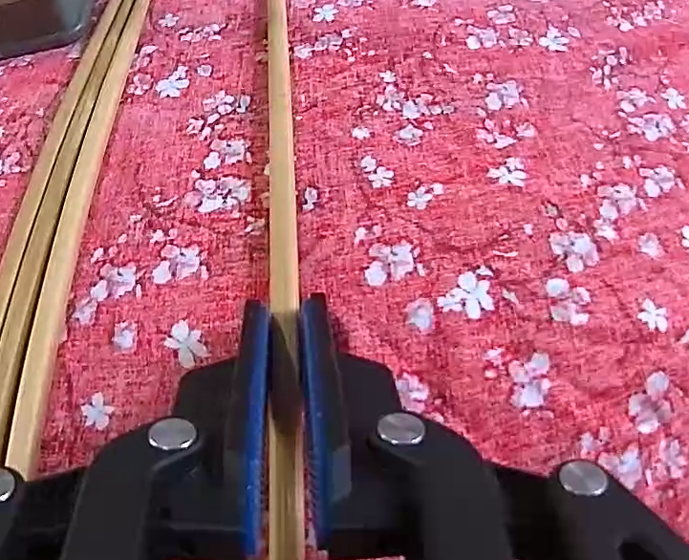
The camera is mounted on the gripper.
what depth is pixel <566, 42> at
(in cm) Roughly is fine. Tell me briefly. -> About 18 centimetres.
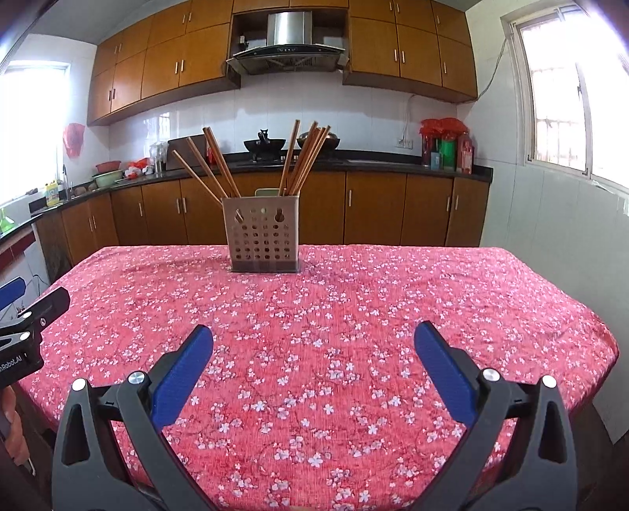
what depth is pixel <307, 370> at
(in cm) Roughly is fine. Tell me briefly. -> About 24 centimetres.
